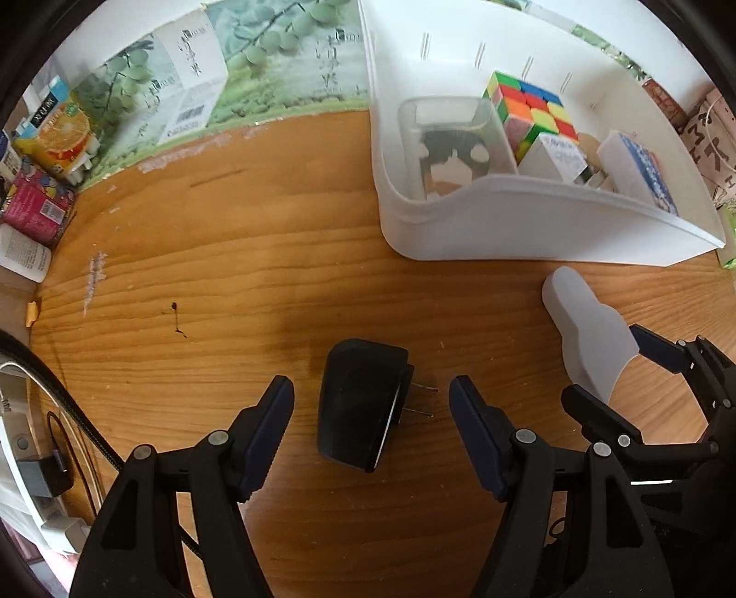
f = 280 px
Q1. Depth of the spot at pixel (410, 405) from the viewer (mm)? Number only.
A1. 139

Q2. How far is it from the spot at pixel (460, 329) over to the spot at pixel (410, 405) (mm)? Number only.
A2. 49

Q3. Give the 3D distance separating the spot at pixel (355, 158) and the spot at pixel (498, 467). Answer in mm. Number only.
A3. 185

Q4. Given the spot at pixel (498, 467) and the spot at pixel (587, 371), return the one farther from the camera.
A4. spot at pixel (587, 371)

Q5. Estimate how far the spot at pixel (439, 543) lies from the spot at pixel (587, 371) in the physical scene. Answer in mm. Number only.
A5. 132

